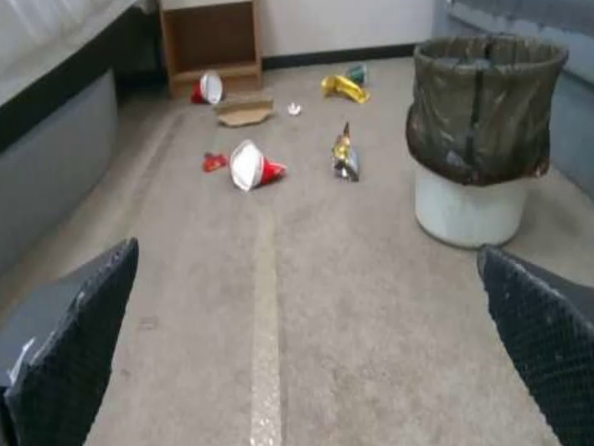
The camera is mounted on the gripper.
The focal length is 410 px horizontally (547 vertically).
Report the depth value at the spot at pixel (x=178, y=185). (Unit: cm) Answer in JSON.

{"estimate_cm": 110.0}

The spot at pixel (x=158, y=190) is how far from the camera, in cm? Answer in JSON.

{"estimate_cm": 107.9}

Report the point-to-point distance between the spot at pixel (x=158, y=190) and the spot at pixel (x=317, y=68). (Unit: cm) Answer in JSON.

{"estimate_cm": 115.1}

